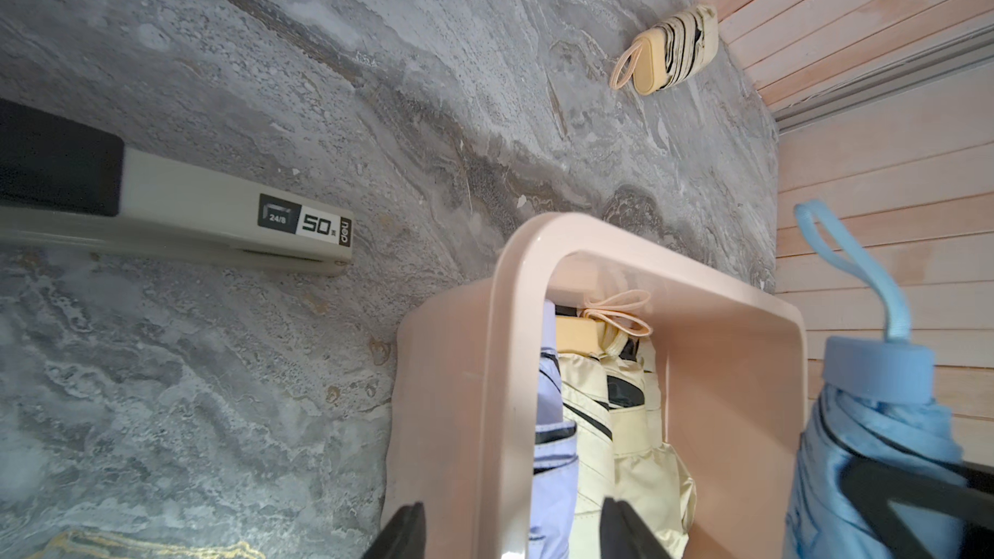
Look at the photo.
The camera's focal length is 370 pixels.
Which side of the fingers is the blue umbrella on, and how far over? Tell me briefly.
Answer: Just about 150 millimetres to the right.
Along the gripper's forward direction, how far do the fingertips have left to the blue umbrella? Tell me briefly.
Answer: 53 millimetres along the approach axis.
